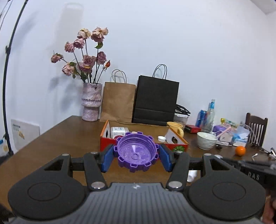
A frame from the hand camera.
**Question:** Between the purple toothed cap at 137,153 and pixel 113,132, how much farther out is the latter, in cm?
**Answer:** 44

**Question:** What's the distance from my viewpoint to pixel 107,137, in cm?
**Answer:** 55

**Question:** Which is farther out, pixel 138,180 or pixel 208,72?
**Answer:** pixel 208,72

**Question:** Range to pixel 24,93, in cm?
**Answer:** 83

**Question:** closest to cam between pixel 227,93 and pixel 104,57?
**Answer:** pixel 104,57

**Question:** If you stretched a string from pixel 227,93 straight to the purple toothed cap at 137,153, how long would it be, in cm?
**Answer:** 112

